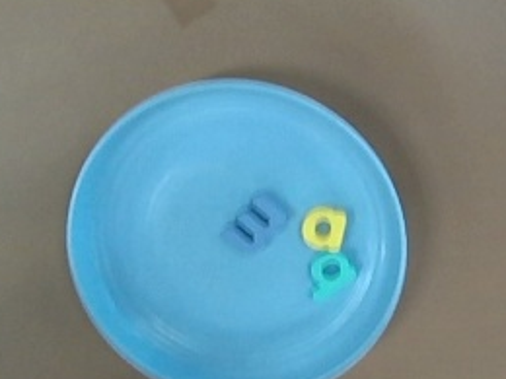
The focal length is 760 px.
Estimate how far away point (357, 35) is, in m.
0.42
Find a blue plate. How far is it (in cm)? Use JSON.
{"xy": [199, 275], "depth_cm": 46.7}
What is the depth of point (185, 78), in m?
0.43
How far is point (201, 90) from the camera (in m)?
0.42
